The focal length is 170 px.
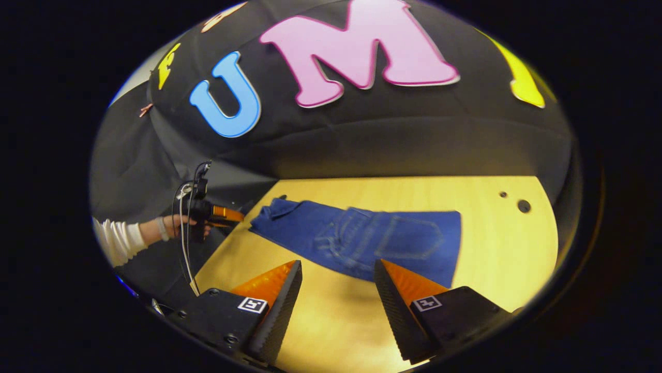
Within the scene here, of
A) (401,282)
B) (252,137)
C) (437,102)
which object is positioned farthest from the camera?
(252,137)

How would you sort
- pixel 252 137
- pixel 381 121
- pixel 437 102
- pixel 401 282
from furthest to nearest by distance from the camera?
pixel 252 137 → pixel 381 121 → pixel 437 102 → pixel 401 282

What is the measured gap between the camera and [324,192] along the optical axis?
60.4 cm

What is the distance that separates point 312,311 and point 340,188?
445 mm

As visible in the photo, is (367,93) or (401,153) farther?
(401,153)

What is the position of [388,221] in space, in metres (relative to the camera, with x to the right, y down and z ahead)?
(0.130, 0.080, 0.356)

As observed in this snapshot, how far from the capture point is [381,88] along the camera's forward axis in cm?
27.0

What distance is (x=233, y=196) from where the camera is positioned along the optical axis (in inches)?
33.30

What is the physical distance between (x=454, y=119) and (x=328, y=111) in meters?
0.301

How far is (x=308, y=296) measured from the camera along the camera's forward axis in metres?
0.296

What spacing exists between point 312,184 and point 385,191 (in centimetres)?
31.7

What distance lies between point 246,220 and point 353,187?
497 millimetres

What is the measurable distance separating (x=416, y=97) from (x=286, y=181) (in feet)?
2.319

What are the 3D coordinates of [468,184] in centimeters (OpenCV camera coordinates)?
(39.2, -2.1, 35.5)

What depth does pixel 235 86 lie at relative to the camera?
0.336 m

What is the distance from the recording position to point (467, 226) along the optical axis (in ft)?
0.897

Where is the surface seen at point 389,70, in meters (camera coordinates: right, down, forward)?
(0.113, -0.267, 0.228)

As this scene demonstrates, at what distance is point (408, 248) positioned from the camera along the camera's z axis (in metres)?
0.285

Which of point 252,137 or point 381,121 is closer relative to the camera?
point 381,121

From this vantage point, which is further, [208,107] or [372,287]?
[208,107]

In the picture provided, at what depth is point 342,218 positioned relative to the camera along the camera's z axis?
1.322 feet

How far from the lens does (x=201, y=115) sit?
1.482 ft

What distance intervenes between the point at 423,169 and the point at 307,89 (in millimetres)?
393
